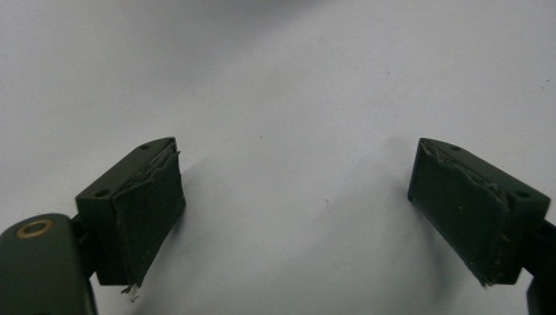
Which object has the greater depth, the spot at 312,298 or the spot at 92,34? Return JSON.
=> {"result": "spot at 92,34"}
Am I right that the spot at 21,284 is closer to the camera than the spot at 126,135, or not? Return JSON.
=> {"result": true}
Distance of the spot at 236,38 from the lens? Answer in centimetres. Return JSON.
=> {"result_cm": 13.5}
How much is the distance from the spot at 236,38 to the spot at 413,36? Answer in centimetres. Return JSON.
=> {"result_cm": 8.6}
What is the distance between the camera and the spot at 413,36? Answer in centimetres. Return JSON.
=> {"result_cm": 13.7}
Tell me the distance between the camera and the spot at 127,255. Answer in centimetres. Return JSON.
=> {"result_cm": 6.4}
